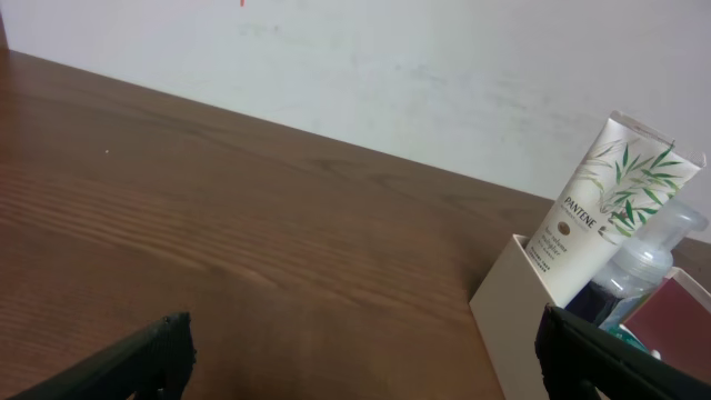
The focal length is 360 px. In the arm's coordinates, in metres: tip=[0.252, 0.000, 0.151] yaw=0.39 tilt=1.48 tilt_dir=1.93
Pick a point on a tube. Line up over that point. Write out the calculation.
Tube: pixel (633, 172)
Where the gripper would land: below the picture
Offset right in the picture ≈ 0.181 m
Offset up in the picture ≈ 0.145 m
Picture right, in the arm's axes = (cos(yaw), sin(yaw)) = (cos(0.39), sin(0.39)) = (0.925, 0.380)
Picture up, in the arm's axes = (-sin(yaw), cos(yaw)) = (-0.380, 0.925)
Move = offset right × picture right + offset up × picture up = 0.181 × (0.925, 0.380) + 0.145 × (-0.380, 0.925) = (0.112, 0.203) m
Target = tip + move = (0.252, 0.000) + (0.112, 0.203) = (0.364, 0.203) m
Length of the move = √(0.112² + 0.203²) = 0.232 m
Lined up before moving (within 0.02 m)? 0.232 ≥ 0.02, so no
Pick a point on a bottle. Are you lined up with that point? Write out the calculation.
Bottle: pixel (638, 267)
Where the gripper would land: below the picture
Offset right in the picture ≈ 0.239 m
Offset up in the picture ≈ 0.144 m
Picture right, in the arm's axes = (cos(yaw), sin(yaw)) = (cos(0.39), sin(0.39)) = (0.925, 0.380)
Picture up, in the arm's axes = (-sin(yaw), cos(yaw)) = (-0.380, 0.925)
Move = offset right × picture right + offset up × picture up = 0.239 × (0.925, 0.380) + 0.144 × (-0.380, 0.925) = (0.166, 0.224) m
Target = tip + move = (0.252, 0.000) + (0.166, 0.224) = (0.418, 0.224) m
Length of the move = √(0.166² + 0.224²) = 0.279 m
Lined up (within 0.02 m)? 0.279 ≥ 0.02, so no
